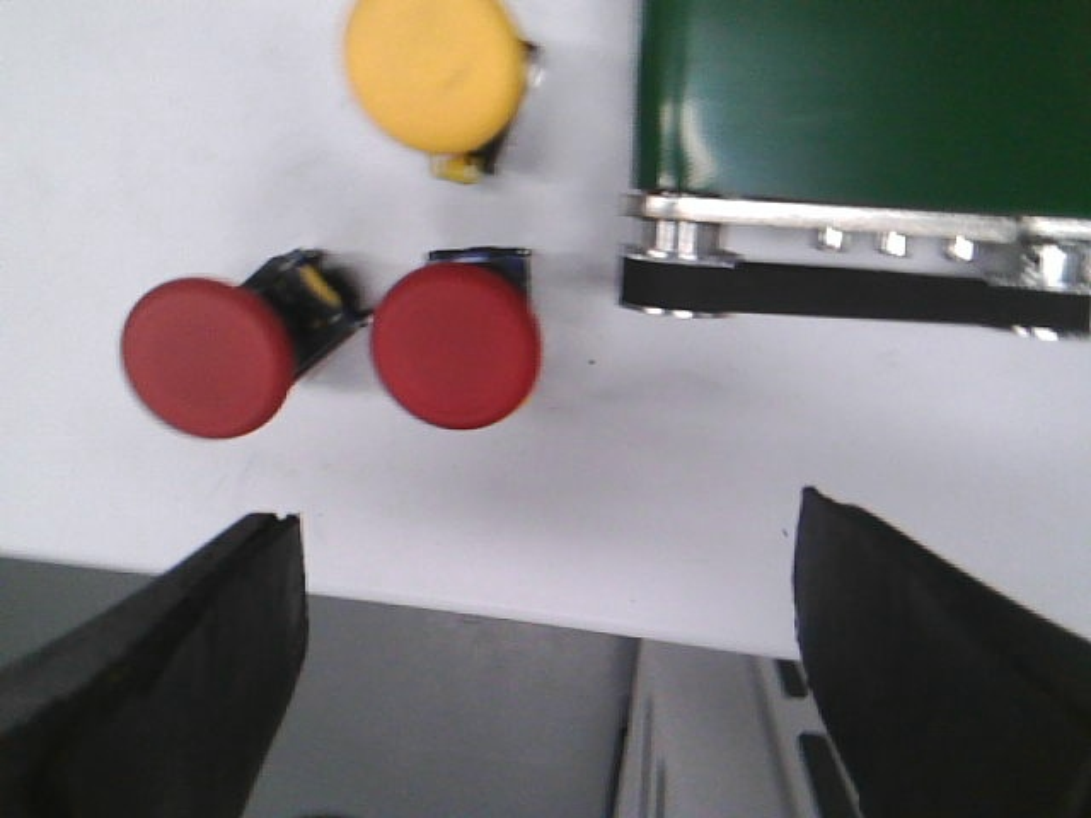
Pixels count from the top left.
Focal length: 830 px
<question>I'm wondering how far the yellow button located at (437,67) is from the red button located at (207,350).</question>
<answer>~8.0cm</answer>
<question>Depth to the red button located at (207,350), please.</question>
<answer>~18.7cm</answer>
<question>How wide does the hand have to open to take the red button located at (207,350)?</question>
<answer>~3.8cm</answer>
